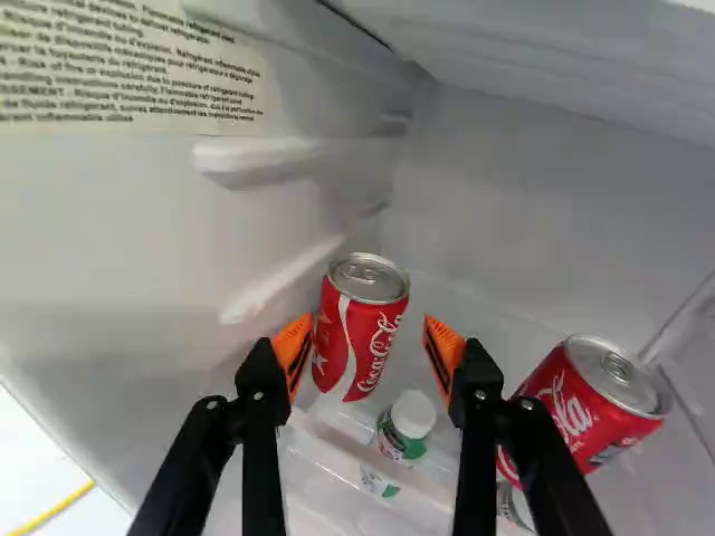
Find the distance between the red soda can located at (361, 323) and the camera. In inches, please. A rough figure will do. 6 inches.
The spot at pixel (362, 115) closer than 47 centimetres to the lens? Yes.
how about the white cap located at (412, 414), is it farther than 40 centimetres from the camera No.
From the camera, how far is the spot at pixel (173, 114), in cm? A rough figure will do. 9 centimetres.
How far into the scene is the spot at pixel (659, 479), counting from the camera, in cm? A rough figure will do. 26 centimetres.
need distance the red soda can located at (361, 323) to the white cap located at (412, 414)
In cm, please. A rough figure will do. 14 centimetres.
